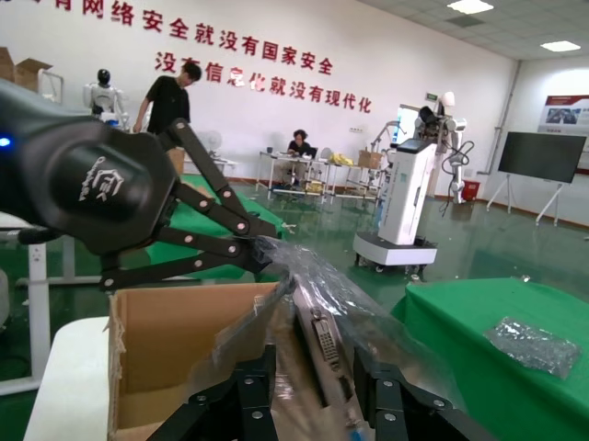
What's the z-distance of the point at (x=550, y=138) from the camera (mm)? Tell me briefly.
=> 6449 mm from the camera.
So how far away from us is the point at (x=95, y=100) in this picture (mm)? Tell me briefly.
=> Maybe 4772 mm.
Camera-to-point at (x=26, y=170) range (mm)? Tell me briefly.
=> Roughly 191 mm from the viewpoint.
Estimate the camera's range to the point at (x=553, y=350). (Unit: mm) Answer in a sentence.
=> Its depth is about 833 mm.
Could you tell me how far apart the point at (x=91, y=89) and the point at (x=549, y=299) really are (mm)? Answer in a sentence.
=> That's roughly 5457 mm.
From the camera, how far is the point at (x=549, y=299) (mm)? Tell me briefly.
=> Somewhere near 1178 mm.
